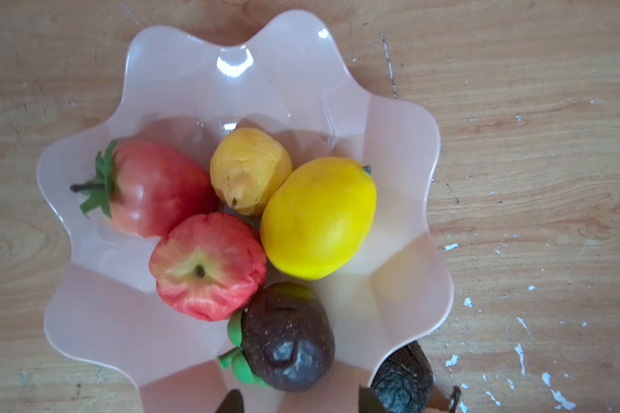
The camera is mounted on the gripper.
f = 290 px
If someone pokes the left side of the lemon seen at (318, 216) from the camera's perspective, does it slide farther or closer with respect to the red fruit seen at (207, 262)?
farther
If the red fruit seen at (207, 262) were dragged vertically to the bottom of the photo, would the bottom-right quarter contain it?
no
